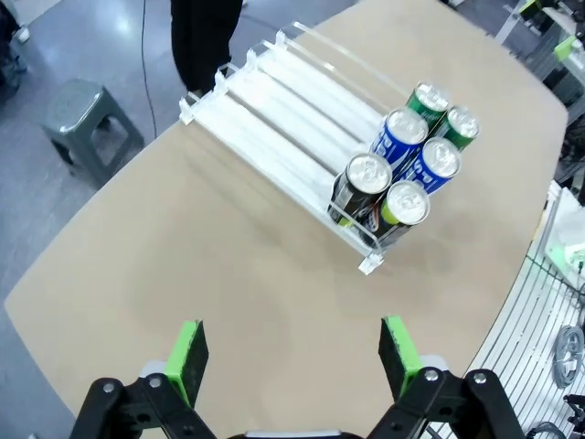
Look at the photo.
Which way would a fan aimed from the green can at (458, 127) at the dark can at (366, 177) push the air, right or left as seen by the camera?
1. right
2. left
2
Which sits closer to the frame's left border: the green can at (458, 127) or the dark can at (366, 177)?
1. the green can
2. the dark can
2
Would nudging the camera rightward bring the blue-white can at (403, 134) closer to the middle of the view?
1. yes
2. no
1
